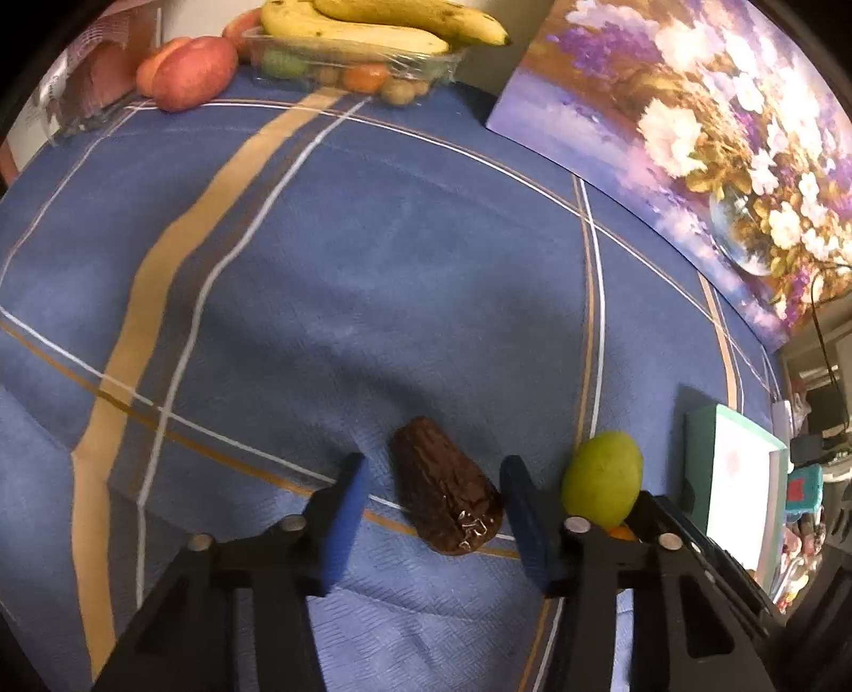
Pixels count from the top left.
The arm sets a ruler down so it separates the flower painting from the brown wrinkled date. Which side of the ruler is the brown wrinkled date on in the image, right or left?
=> Left.
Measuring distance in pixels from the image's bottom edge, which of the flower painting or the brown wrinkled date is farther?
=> The flower painting.
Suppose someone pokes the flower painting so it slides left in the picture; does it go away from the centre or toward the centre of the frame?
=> Toward the centre.
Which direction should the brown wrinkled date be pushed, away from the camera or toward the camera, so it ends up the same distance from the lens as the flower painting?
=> Away from the camera.
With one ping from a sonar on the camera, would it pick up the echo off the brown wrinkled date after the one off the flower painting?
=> No.
